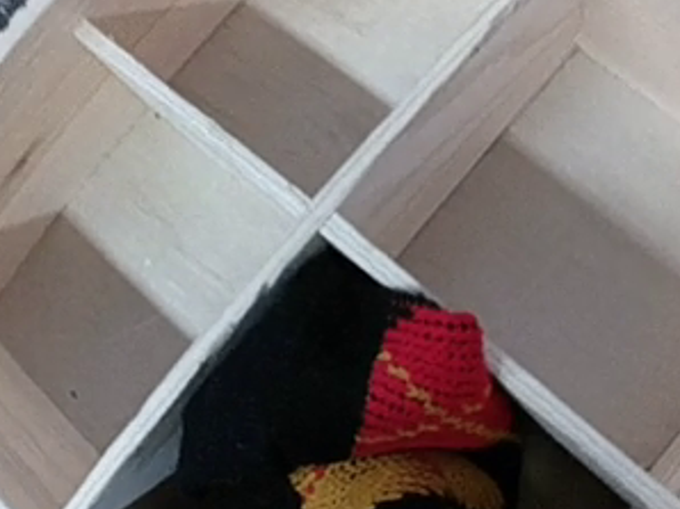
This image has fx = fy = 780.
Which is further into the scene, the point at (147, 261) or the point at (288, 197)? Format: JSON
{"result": "point at (147, 261)"}
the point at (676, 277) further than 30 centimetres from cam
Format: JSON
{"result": false}
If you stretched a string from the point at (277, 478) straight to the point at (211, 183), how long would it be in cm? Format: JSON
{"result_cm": 8.3}
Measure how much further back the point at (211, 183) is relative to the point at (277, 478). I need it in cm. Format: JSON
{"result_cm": 5.9}
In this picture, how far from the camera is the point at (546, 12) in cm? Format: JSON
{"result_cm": 14.0}
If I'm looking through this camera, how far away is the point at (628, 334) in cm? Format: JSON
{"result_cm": 15.9}
